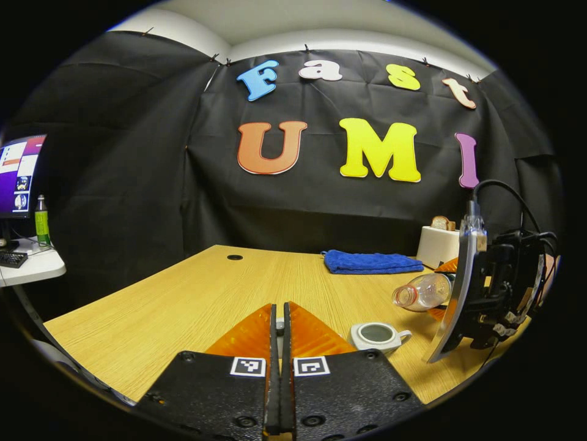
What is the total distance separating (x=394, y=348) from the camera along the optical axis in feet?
0.45

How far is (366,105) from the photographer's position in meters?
0.69

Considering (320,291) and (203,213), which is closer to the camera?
(320,291)

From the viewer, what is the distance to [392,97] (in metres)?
0.65

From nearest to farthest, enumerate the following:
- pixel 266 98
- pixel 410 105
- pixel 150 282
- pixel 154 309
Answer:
pixel 154 309, pixel 150 282, pixel 410 105, pixel 266 98

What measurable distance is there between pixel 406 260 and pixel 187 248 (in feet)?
3.01

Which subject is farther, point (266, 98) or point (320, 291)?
point (266, 98)

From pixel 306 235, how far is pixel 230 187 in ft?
1.26

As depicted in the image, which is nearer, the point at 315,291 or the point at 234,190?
the point at 315,291

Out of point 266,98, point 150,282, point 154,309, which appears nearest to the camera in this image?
point 154,309

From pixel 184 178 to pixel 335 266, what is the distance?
0.77 m

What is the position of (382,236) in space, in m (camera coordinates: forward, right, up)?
(0.697, 0.344, -0.068)

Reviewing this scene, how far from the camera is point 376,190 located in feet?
2.26

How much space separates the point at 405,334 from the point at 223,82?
4.263 feet

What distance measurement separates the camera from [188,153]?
30.97 inches

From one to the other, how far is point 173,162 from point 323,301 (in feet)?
2.79

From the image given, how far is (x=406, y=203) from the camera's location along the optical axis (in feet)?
2.17

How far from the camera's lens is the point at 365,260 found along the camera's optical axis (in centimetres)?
57.4

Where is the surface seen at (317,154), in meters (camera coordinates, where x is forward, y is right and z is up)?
(0.741, 0.097, 0.302)

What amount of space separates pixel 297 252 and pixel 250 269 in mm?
288

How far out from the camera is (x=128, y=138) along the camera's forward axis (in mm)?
487

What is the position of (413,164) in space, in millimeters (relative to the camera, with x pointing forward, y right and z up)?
(646, 482, 255)

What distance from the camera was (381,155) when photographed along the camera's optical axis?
0.68 meters
